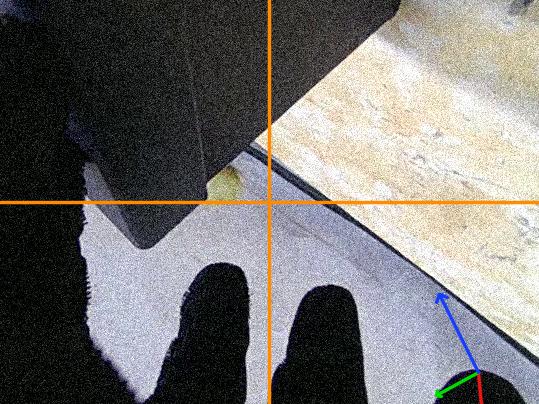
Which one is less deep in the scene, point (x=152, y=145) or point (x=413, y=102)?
Point (x=152, y=145)
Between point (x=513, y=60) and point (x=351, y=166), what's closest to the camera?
Point (x=513, y=60)
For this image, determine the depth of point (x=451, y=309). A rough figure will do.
About 440 millimeters
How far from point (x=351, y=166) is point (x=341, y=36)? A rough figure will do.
About 163 millimeters
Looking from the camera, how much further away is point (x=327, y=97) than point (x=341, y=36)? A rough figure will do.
About 118 millimeters
